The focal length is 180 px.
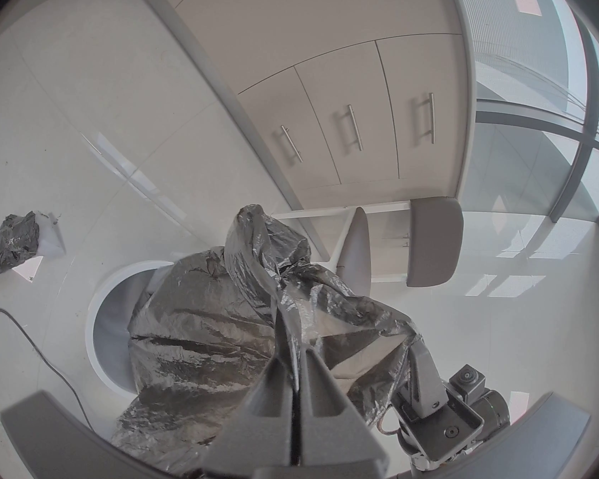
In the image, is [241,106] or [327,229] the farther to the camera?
[327,229]

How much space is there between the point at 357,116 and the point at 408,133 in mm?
161

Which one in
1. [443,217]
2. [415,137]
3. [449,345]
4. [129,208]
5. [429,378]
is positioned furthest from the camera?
[449,345]

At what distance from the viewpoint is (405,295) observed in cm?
107.7

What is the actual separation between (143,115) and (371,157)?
707mm

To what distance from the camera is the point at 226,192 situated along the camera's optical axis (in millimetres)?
630

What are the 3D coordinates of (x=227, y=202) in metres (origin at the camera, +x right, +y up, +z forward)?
(-0.261, 0.134, 0.635)

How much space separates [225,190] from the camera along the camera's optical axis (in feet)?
2.049

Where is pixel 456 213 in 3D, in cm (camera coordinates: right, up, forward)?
(53.2, 9.5, 51.0)

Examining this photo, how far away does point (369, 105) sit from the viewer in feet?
1.437

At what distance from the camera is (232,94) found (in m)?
0.537

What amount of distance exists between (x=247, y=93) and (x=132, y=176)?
0.425 m

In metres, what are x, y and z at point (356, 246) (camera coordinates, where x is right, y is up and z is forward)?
(0.143, -0.017, 0.454)

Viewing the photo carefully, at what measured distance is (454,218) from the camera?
0.519 meters

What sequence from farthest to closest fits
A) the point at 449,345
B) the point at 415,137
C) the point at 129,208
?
the point at 449,345 > the point at 415,137 > the point at 129,208

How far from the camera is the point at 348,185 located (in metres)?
0.715

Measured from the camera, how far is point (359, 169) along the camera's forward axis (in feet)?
2.084

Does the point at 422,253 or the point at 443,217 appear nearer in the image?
the point at 443,217

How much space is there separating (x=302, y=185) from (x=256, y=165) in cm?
21.8

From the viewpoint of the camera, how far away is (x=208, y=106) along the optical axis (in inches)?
20.88

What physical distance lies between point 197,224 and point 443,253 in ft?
2.857

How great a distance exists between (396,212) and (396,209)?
0.519 feet

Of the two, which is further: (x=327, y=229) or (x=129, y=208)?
(x=327, y=229)
